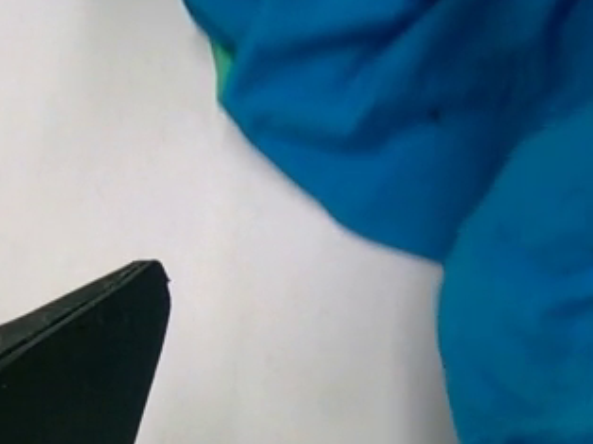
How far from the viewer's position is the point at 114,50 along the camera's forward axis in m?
0.479

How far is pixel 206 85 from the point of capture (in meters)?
0.443

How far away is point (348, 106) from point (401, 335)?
0.117 meters

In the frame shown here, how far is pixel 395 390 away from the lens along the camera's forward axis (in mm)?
370

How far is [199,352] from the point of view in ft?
1.404

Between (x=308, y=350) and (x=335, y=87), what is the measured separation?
13.8cm

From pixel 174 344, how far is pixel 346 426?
0.114 meters

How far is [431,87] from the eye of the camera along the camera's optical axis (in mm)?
342

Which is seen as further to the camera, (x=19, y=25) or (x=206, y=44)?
(x=19, y=25)

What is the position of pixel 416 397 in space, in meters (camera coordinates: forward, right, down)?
(0.365, 0.060, 0.087)

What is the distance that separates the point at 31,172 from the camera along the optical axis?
0.503 meters

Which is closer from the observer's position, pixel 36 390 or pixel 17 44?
pixel 36 390

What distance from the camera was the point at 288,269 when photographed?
1.332ft

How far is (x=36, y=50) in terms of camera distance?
511 mm

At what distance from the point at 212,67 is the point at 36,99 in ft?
0.445

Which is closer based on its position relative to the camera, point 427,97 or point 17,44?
point 427,97

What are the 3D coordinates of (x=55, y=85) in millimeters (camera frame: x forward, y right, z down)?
(500, -153, -88)

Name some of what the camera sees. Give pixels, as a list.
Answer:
- shirt [556, 114]
